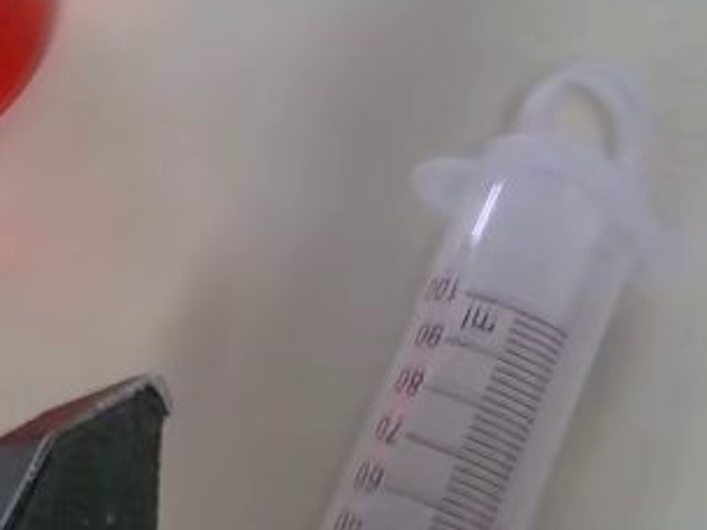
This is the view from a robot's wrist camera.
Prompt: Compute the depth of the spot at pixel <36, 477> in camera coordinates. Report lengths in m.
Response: I'd say 0.073 metres.

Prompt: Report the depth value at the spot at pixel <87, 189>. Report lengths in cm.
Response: I'd say 17.9 centimetres.

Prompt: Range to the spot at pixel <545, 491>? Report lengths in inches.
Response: 5.8 inches from the camera.

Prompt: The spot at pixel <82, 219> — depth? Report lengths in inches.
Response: About 7.0 inches from the camera.

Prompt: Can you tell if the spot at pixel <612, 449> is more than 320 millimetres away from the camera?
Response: no

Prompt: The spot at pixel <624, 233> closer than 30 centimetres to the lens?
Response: yes

